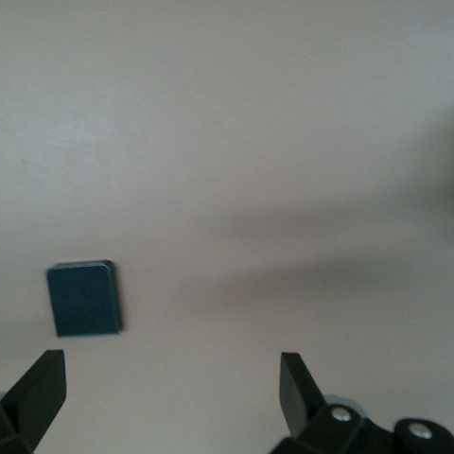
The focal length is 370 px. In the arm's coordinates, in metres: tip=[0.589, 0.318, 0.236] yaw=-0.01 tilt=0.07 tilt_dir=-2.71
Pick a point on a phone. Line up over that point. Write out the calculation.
Phone: pixel (83, 299)
Where the gripper would land: (201, 251)
Offset right in the image ≈ -0.130 m
Offset up in the image ≈ -0.050 m
Image right, in the arm's axes = (cos(yaw), sin(yaw)) = (cos(-0.01), sin(-0.01)) = (1.000, -0.010)
Image up, in the arm's axes = (-sin(yaw), cos(yaw)) = (0.010, 1.000)
Move = offset right × image right + offset up × image up = -0.130 × (1.000, -0.010) + (-0.050) × (0.010, 1.000) = (-0.131, -0.049) m
Goal = tip + move = (0.589, 0.318) + (-0.131, -0.049) = (0.458, 0.269) m
Length of the move = √((-0.131)² + (-0.049)²) = 0.140 m
Lined up before moving (within 0.02 m)? 0.140 ≥ 0.02, so no
